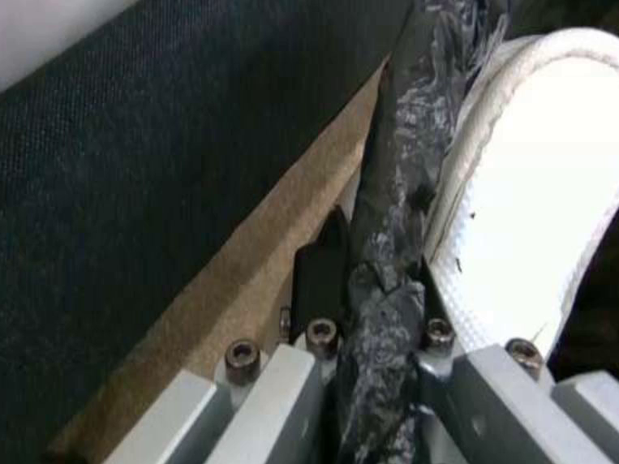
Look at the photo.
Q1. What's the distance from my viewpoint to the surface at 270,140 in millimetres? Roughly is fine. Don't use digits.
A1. two hundred eleven millimetres

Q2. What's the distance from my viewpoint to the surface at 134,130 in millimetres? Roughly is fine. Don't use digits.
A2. one hundred twenty-nine millimetres

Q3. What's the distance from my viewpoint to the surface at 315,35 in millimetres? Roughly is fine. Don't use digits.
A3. one hundred ninety-one millimetres

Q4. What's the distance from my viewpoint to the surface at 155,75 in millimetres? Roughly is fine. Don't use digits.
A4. one hundred twenty-six millimetres

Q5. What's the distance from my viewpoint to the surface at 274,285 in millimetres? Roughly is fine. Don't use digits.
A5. four hundred sixteen millimetres

